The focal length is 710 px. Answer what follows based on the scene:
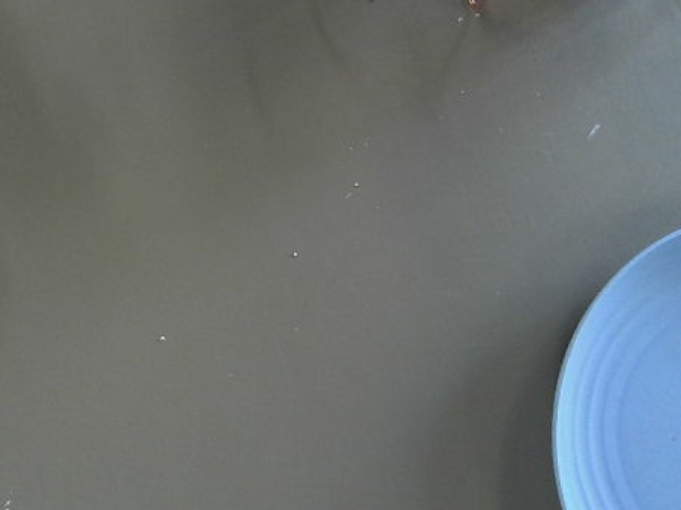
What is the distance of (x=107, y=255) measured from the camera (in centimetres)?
35.3

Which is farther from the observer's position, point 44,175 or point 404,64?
point 404,64

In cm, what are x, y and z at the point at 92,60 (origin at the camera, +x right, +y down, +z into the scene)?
(-13.1, -10.3, 36.2)

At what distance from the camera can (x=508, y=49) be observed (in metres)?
0.391

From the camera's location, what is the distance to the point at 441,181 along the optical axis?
0.378 meters

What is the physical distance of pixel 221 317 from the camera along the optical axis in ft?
1.171

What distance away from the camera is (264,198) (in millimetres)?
366

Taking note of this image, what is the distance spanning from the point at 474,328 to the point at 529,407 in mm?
48

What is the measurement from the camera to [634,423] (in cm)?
37.4

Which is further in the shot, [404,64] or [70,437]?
[404,64]

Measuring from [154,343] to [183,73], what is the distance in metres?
0.142

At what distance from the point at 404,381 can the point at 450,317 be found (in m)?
0.040

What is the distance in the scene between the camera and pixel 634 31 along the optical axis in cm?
40.0

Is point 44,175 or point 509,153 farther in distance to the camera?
point 509,153

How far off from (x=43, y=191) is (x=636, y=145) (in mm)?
315

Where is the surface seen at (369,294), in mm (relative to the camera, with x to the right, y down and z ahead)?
(15, 20, 367)

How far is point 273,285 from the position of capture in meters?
0.362

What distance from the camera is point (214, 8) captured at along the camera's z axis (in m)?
0.373

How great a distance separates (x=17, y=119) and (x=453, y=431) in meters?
0.275

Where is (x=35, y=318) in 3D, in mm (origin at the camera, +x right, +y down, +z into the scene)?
(-152, 32, 346)

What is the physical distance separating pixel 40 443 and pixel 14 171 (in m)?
0.137
